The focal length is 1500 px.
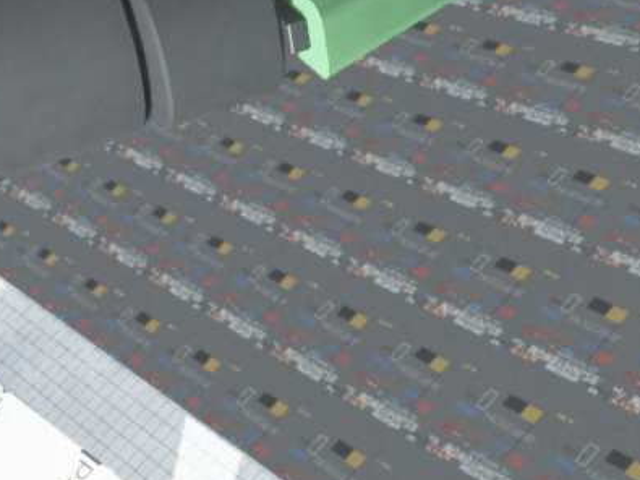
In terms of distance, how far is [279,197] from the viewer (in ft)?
7.993

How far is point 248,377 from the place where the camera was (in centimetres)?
218.8

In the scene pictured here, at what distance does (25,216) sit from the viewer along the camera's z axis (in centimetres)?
275.9

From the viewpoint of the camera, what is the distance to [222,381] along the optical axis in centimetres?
220.7

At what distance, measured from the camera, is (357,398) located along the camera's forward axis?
205.9 centimetres

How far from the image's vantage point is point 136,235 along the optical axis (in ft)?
8.370

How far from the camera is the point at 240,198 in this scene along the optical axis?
248.3 cm
